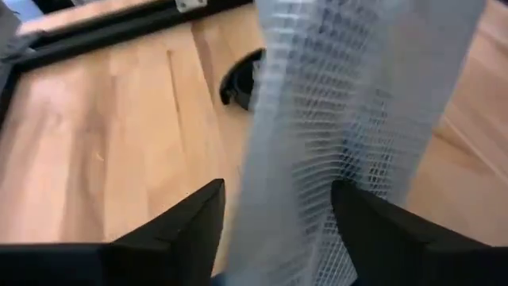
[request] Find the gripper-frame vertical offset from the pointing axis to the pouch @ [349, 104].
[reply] Aligning the fingers with the pouch @ [349, 104], as seen in the wrist camera, takes a vertical move of 0.037 metres up.
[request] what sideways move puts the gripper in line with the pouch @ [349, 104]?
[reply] Measured left/right from the fingertips, the pouch @ [349, 104] sits 0.026 metres to the right.
